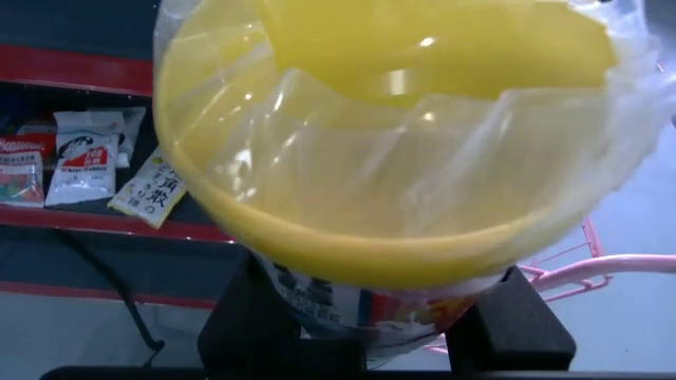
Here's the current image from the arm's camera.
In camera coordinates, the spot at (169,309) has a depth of 42.8 inches.
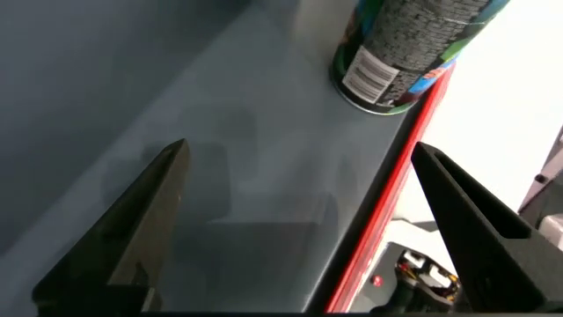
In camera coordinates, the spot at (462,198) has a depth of 3.8 inches.
